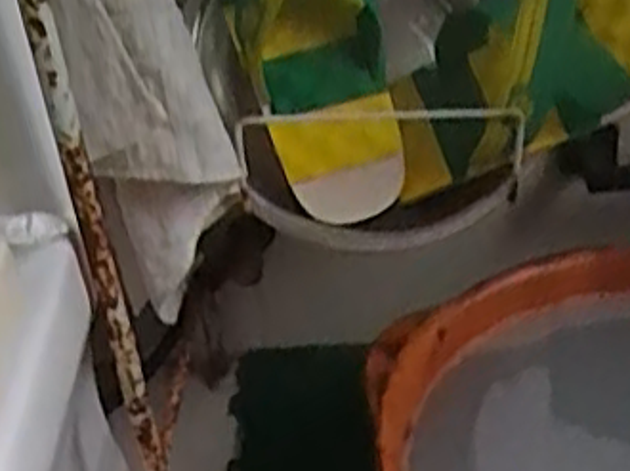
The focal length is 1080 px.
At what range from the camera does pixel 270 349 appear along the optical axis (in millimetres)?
1103

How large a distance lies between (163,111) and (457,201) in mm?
217

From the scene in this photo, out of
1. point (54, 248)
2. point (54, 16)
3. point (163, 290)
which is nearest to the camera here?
point (54, 16)

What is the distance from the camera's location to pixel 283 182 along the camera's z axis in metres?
0.739

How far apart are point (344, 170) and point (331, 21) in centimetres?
10.3

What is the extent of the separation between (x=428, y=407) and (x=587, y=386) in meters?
0.115

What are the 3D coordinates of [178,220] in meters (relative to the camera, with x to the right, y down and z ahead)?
(-0.086, -0.010, 0.682)

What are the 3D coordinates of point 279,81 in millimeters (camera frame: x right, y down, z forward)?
(-24, -103, 717)

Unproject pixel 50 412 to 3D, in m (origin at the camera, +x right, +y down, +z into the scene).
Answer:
(-0.144, 0.097, 0.595)

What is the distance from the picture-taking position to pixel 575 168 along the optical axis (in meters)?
0.879

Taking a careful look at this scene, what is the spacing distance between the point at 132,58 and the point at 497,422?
34.2 centimetres

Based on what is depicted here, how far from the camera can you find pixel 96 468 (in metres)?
0.876

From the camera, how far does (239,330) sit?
3.546ft

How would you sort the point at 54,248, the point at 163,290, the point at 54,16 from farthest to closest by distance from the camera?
the point at 163,290 > the point at 54,248 > the point at 54,16

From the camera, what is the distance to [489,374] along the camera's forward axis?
756 millimetres

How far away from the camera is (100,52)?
59.0cm

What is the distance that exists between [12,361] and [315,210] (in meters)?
0.267

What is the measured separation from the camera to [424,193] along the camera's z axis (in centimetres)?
73.0

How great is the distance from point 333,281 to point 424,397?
313mm

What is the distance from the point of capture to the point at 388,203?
2.528 ft

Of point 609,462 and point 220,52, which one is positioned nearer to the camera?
point 609,462

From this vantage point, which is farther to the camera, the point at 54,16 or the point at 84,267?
the point at 84,267

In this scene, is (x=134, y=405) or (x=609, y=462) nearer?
(x=609, y=462)
